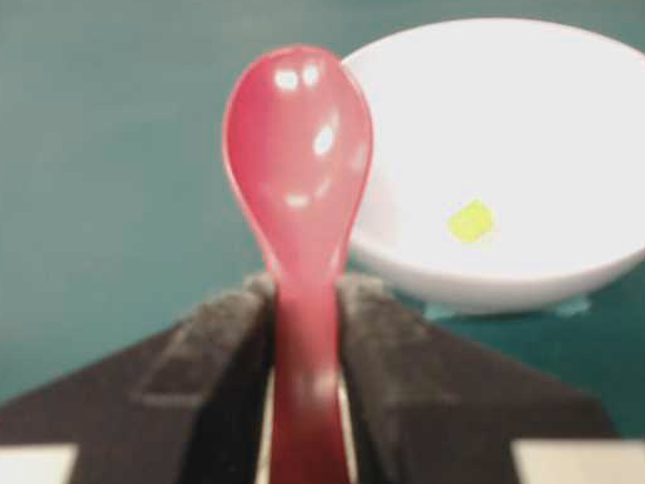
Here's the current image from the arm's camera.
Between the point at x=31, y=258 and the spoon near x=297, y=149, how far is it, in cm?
22.9 centimetres
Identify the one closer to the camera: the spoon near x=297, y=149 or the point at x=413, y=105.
The spoon near x=297, y=149
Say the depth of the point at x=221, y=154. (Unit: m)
0.413 metres
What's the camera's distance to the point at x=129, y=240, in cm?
37.2 centimetres
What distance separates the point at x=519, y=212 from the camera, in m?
0.352 metres
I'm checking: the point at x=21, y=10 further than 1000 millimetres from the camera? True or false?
False
